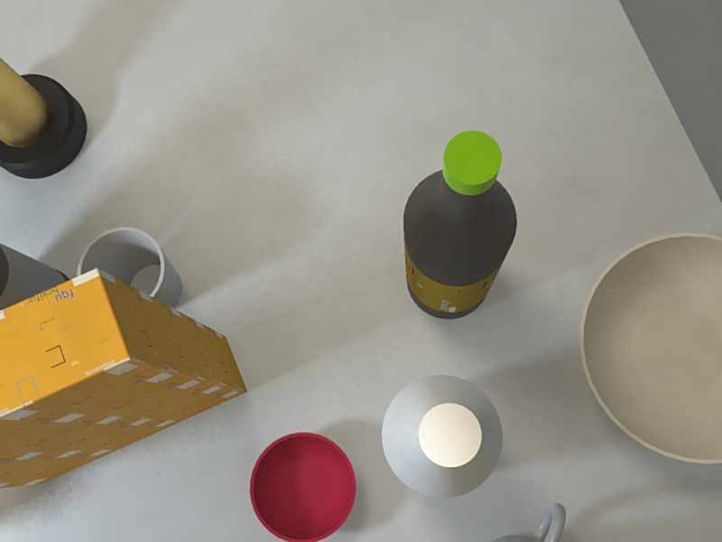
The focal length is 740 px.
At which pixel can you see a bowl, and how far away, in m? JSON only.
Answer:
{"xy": [302, 488], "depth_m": 0.644}

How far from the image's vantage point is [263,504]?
63.0 cm

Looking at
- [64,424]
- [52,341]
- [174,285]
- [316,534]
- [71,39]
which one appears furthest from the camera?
[71,39]

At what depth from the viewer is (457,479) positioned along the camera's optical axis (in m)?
0.44

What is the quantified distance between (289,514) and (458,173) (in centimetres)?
37.9

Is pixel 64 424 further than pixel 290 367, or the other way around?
pixel 290 367

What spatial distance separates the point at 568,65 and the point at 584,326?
26.6 cm

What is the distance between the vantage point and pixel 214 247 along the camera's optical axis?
702mm

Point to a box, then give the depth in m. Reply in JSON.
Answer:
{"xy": [99, 375], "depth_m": 0.397}

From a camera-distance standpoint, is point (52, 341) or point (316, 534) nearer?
point (52, 341)

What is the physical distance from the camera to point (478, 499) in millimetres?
635

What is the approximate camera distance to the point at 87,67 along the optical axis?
0.75m

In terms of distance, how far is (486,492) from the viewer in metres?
0.64

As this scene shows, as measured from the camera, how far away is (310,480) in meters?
0.65

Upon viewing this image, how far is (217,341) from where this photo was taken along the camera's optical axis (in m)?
0.64

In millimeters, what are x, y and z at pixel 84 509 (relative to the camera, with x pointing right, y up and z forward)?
(-245, -211, 657)

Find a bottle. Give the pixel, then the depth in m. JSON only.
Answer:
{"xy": [442, 436], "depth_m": 0.356}

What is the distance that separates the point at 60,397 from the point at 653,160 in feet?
1.80

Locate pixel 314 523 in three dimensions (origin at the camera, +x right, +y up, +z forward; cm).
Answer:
(-4.0, -21.4, 63.1)

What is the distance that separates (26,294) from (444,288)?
34.5 cm
